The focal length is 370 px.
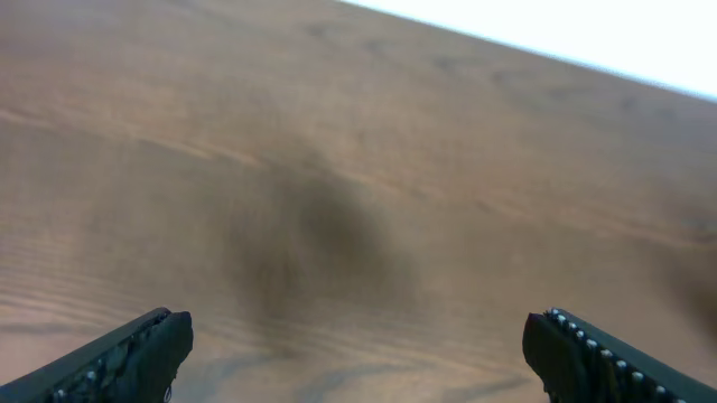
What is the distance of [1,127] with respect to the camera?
35.3cm

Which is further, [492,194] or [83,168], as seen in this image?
[492,194]

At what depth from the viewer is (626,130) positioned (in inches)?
22.42

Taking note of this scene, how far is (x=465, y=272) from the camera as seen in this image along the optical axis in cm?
38.8

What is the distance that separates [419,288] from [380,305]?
0.04 m

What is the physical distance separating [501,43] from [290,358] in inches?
22.86

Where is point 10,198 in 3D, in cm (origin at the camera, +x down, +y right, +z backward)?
(-0.3, -31.4, -32.3)

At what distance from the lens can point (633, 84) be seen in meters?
0.64

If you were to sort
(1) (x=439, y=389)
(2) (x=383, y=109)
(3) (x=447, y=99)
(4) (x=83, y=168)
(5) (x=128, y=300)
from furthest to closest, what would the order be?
(3) (x=447, y=99), (2) (x=383, y=109), (4) (x=83, y=168), (1) (x=439, y=389), (5) (x=128, y=300)

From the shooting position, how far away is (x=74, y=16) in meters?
0.44

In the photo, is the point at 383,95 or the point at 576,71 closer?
the point at 383,95

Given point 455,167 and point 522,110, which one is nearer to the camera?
point 455,167

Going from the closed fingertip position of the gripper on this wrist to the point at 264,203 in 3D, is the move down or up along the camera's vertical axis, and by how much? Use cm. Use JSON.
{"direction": "up", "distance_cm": 3.2}

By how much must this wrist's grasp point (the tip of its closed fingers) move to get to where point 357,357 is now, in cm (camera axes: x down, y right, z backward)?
(10.5, -0.2, -22.8)

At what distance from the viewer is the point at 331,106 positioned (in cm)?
45.7

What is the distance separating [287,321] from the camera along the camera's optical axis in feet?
1.07

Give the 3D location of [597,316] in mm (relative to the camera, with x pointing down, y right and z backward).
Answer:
(126, 261, -398)

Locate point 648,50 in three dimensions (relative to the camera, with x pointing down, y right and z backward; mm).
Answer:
(-259, 491, -616)

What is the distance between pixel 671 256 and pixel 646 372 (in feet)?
1.75

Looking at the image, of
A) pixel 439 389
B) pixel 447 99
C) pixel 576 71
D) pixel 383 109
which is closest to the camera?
pixel 439 389

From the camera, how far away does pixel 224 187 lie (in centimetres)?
37.4

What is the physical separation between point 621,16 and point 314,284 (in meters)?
0.63

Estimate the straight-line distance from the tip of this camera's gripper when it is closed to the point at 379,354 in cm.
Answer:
25.6

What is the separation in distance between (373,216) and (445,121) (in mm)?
185

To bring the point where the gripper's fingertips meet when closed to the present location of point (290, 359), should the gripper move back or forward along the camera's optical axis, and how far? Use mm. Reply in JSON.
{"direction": "forward", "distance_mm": 215}

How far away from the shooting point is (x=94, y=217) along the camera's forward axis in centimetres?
33.1

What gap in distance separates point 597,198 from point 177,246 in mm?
511
